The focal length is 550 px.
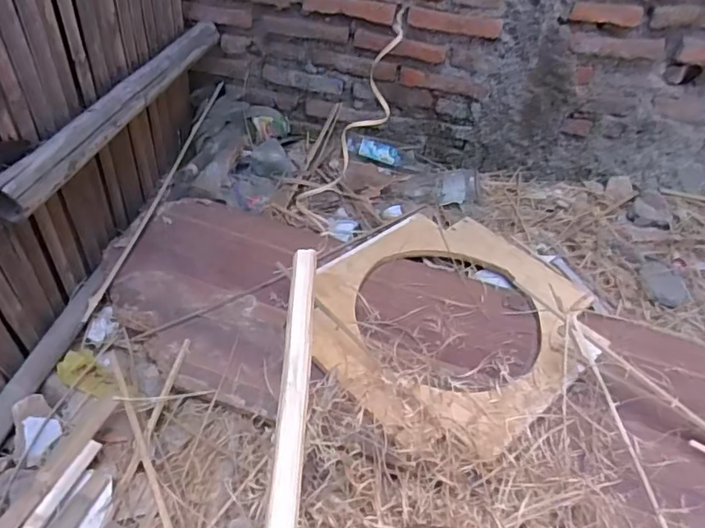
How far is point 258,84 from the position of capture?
4.512ft

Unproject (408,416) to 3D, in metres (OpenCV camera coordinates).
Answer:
(0.079, 0.219, 0.800)

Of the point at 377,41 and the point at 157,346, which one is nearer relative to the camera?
the point at 157,346

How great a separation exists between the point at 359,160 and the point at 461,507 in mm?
884

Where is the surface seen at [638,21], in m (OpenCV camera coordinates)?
(0.579, -0.492, 1.156)

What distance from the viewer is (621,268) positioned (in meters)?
1.148

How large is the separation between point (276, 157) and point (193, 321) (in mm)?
521

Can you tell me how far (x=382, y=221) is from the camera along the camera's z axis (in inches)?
47.53

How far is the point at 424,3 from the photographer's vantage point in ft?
3.868

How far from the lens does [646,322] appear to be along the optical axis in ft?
3.450

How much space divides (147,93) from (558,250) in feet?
2.832

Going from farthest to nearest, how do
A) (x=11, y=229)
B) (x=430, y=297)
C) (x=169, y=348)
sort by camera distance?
1. (x=430, y=297)
2. (x=169, y=348)
3. (x=11, y=229)

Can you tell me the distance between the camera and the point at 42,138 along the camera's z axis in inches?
32.46

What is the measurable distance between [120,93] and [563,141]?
0.989 m

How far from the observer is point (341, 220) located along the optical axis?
47.96 inches

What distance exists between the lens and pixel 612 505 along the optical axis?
30.95 inches

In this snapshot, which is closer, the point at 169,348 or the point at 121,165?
the point at 169,348

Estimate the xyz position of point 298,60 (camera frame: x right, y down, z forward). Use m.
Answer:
(-0.132, -0.492, 1.325)

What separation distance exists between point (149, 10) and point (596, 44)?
915 mm

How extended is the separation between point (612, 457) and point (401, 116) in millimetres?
877

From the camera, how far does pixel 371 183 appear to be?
1325mm

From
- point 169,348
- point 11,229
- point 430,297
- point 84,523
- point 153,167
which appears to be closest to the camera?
point 84,523

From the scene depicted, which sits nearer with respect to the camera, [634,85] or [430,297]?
[430,297]
